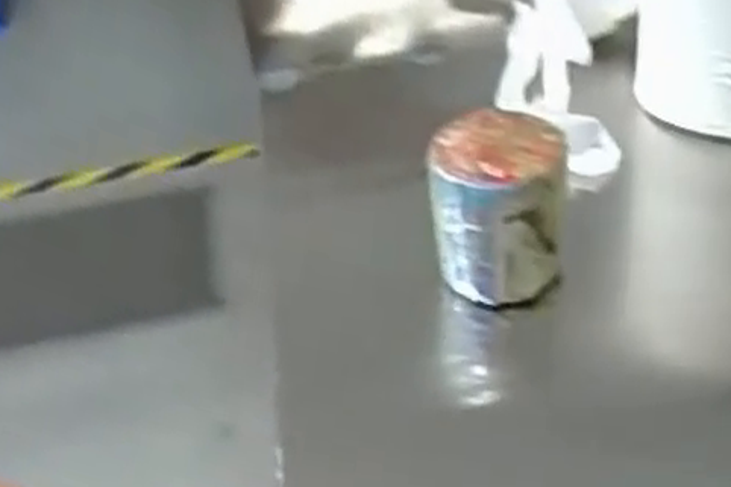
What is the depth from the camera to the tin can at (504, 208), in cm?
69.8
